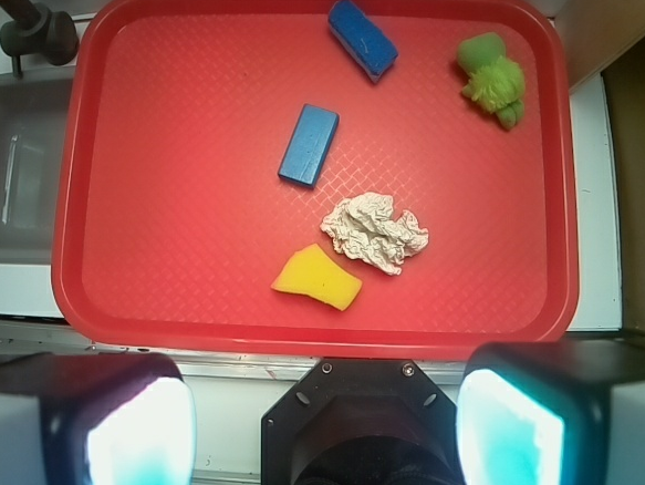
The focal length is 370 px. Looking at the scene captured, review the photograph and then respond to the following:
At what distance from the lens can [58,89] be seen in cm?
34.2

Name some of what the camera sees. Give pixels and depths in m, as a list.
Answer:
- yellow wedge-shaped sponge [316,279]: 0.288 m
- crumpled white paper wad [374,233]: 0.289 m
- white underside [356,58]: 0.310 m
- grey faucet [25,24]: 0.308 m
- blue rectangular block [309,143]: 0.298 m
- red tray [176,196]: 0.305 m

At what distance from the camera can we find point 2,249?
32.2cm

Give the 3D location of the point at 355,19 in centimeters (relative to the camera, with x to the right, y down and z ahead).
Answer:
(2.9, -19.0, 30.6)

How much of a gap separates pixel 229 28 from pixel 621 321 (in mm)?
434

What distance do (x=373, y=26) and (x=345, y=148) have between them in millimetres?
108

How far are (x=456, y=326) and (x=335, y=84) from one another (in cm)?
22.6

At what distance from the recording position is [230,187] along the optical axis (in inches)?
12.06

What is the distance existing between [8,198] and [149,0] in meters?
0.234

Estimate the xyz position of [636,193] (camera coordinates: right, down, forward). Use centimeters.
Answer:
(26.8, -4.2, 29.5)

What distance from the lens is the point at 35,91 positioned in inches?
13.45

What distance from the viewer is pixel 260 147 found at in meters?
0.310

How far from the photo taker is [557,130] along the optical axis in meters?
0.302

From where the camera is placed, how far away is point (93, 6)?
13.17 inches

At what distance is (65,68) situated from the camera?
0.343 metres
